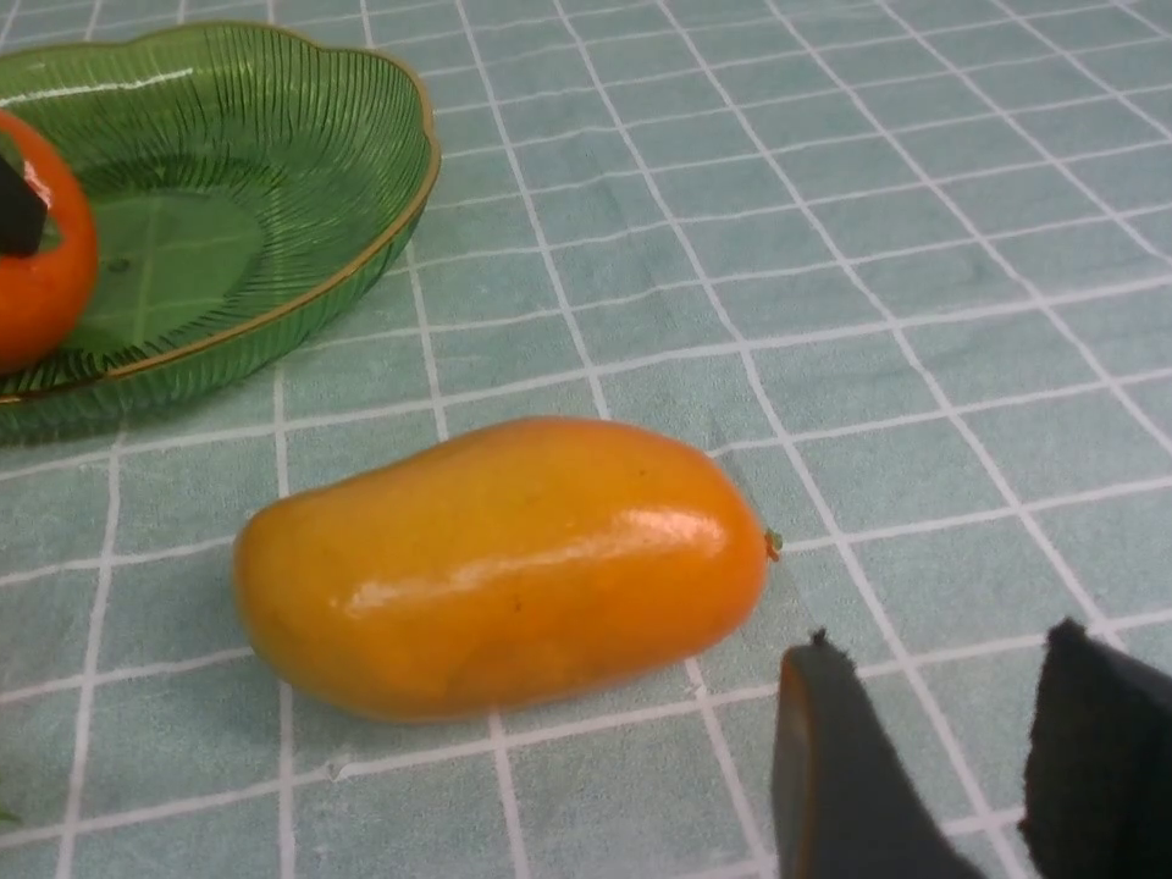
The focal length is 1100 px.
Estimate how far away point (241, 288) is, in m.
0.396
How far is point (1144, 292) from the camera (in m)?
0.345
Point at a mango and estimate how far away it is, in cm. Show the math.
Location: (521, 565)
Endpoints: (249, 639), (746, 502)
Size in the image = sqrt((746 - 249)^2 + (639 - 502)^2) = 516 px
Physical size: about 11.2 cm
Depth = focal length * physical size / size in the image = 1100 * 11.2 / 516 = 23.9 cm
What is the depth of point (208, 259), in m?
0.413
